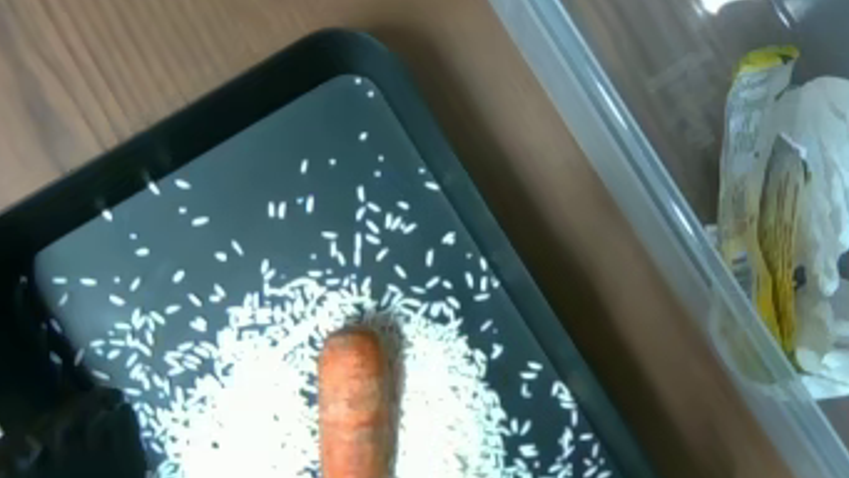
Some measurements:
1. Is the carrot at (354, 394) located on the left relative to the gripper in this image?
Yep
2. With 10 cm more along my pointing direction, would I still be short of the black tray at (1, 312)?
Yep
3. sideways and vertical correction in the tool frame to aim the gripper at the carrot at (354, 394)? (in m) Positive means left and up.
[+0.060, -0.152]
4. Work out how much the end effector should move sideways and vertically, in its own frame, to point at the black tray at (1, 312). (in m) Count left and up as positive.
[+0.202, -0.127]
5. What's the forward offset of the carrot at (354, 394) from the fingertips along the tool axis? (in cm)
16.6
